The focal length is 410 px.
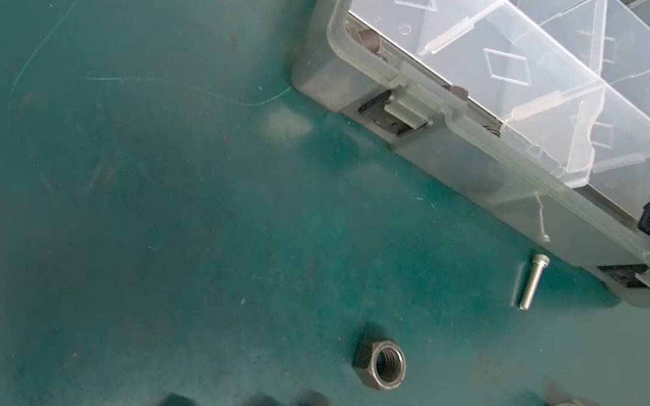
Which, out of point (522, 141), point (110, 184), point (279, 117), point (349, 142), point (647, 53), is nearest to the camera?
point (110, 184)

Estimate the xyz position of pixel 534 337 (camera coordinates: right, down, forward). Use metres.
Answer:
(0.120, 0.076, 0.289)

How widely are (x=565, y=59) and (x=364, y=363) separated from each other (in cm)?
17.9

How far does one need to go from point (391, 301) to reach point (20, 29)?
0.213 meters

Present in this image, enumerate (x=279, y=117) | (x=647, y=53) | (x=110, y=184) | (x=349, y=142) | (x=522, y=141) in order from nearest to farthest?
(x=110, y=184) → (x=279, y=117) → (x=349, y=142) → (x=522, y=141) → (x=647, y=53)

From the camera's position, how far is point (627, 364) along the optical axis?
13.23 inches

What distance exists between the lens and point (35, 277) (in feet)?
0.440

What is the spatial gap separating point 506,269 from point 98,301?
0.782 feet

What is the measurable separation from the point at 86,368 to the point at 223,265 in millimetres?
69

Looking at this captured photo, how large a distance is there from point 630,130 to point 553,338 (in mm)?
121

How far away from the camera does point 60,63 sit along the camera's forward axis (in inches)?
6.08

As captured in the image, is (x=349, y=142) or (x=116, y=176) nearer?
(x=116, y=176)

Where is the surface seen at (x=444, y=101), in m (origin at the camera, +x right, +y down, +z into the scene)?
(0.050, -0.042, 0.206)

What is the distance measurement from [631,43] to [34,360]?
370mm

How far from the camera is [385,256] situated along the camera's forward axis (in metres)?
0.235

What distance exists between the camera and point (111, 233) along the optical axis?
0.505 feet

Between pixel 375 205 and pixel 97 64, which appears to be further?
pixel 375 205

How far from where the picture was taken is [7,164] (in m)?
0.135

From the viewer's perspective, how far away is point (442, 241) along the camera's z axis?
26.1 cm

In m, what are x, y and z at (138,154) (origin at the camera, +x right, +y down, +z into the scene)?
(-0.081, -0.020, 0.167)

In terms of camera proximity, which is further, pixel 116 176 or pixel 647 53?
pixel 647 53

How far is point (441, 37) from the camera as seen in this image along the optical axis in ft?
0.839

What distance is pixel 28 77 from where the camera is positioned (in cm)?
14.6
